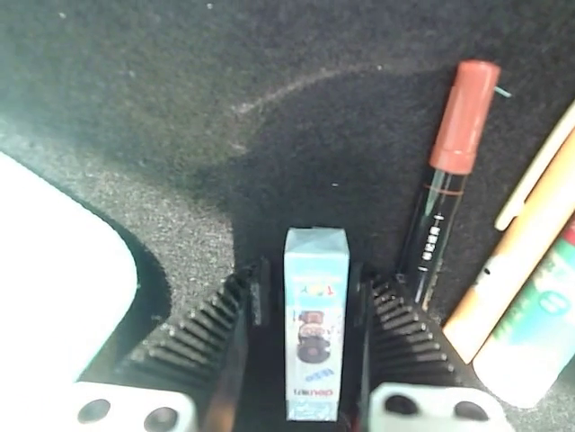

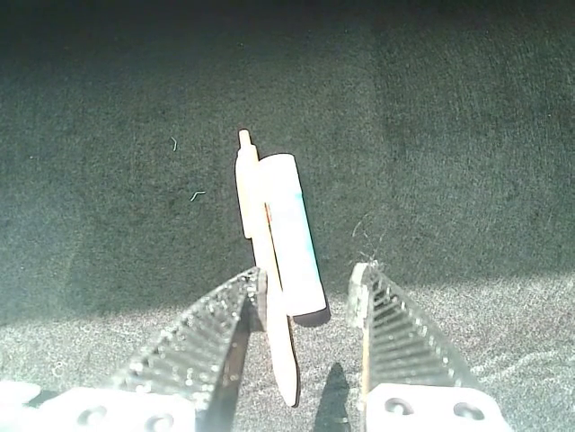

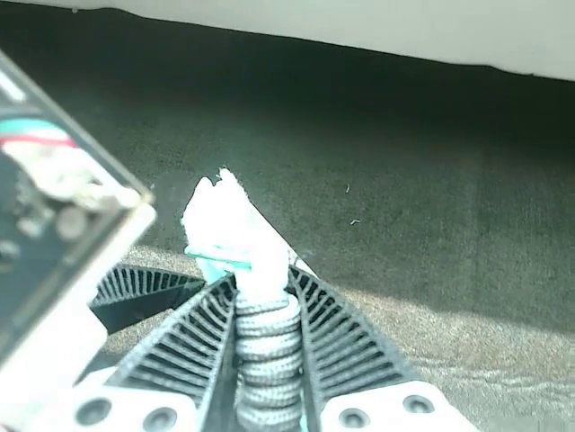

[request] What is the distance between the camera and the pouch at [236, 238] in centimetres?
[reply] 11.3
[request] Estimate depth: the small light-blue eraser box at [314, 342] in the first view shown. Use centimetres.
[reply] 11.9
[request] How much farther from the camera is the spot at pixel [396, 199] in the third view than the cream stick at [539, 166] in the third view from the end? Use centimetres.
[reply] 25.7
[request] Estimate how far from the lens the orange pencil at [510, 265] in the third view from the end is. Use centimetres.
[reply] 11.5
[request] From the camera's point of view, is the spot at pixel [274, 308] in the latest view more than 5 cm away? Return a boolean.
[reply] true
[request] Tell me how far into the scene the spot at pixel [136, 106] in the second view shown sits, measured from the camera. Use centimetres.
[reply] 24.2
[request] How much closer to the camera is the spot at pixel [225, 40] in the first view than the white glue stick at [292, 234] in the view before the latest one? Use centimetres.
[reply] 12.3
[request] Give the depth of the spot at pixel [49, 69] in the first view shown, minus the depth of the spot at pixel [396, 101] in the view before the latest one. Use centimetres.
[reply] -13.2
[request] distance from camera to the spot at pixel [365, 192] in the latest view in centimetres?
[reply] 36.6
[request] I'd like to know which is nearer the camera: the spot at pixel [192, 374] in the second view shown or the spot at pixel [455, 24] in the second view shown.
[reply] spot at pixel [192, 374] in the second view shown
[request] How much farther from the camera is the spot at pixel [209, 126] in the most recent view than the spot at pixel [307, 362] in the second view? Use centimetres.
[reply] 17.7
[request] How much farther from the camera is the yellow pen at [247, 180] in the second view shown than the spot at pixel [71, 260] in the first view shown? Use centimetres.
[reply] 10.6
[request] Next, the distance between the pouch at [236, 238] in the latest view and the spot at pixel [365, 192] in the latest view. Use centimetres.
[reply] 26.6
